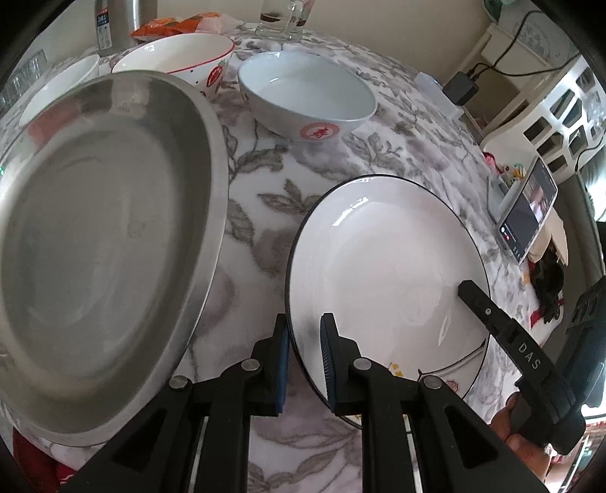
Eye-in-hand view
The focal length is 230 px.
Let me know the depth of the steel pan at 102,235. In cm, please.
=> ~11.5 cm
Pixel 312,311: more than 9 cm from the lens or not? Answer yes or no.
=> yes
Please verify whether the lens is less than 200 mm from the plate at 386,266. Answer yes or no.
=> yes
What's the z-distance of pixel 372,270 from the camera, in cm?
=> ~15.6 cm
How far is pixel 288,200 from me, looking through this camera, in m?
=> ~0.162 m
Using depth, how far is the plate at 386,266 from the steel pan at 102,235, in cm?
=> ~20.4 cm
